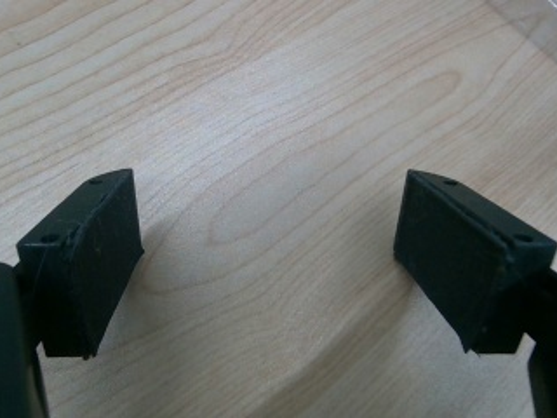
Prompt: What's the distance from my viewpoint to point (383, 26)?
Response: 145 mm

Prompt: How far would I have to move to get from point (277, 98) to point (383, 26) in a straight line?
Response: 54 mm

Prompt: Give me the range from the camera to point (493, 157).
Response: 125 mm

